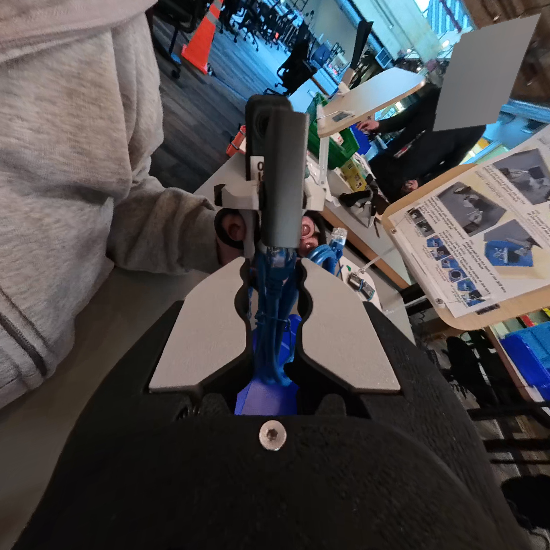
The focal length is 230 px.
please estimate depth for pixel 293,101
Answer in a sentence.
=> The camera depth at pixel 293,101 is 1192 mm.
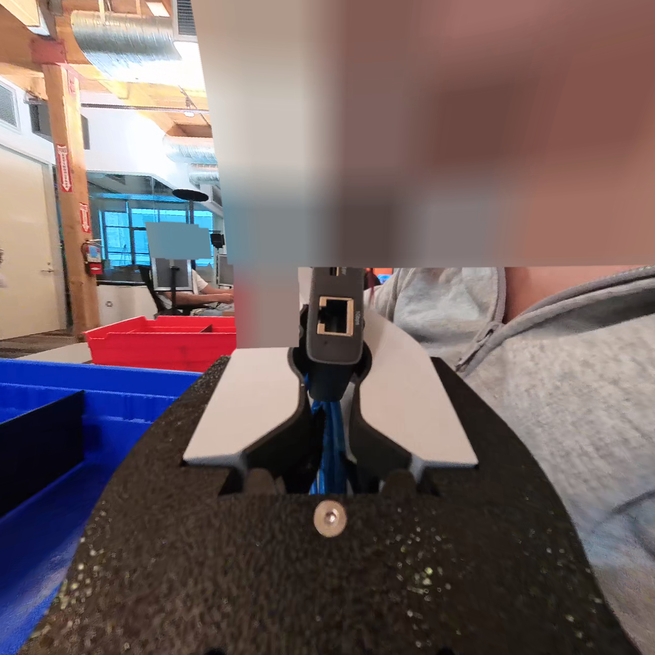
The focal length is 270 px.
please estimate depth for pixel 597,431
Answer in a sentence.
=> The camera depth at pixel 597,431 is 78 mm.
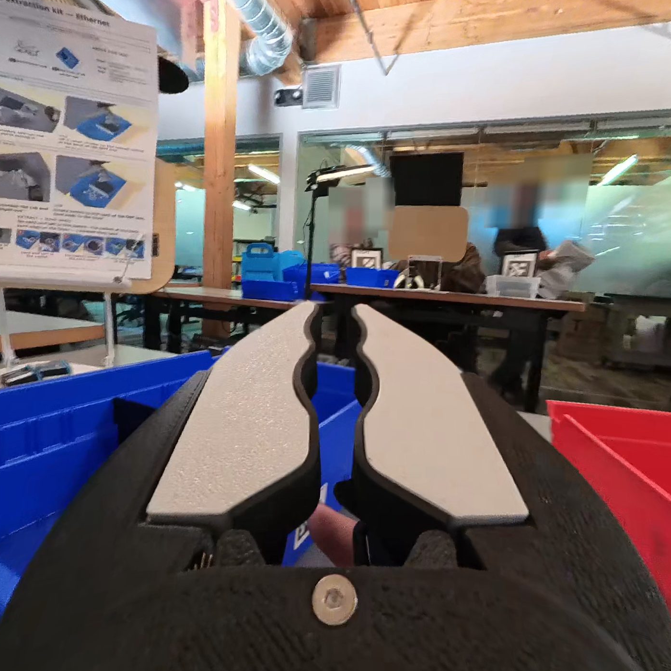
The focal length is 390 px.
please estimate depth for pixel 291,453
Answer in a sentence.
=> The camera depth at pixel 291,453 is 75 mm.
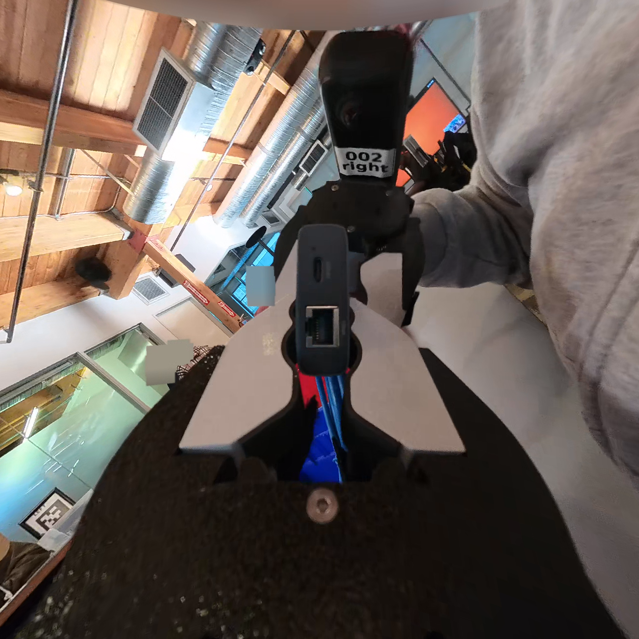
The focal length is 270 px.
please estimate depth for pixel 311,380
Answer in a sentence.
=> The camera depth at pixel 311,380 is 500 mm.
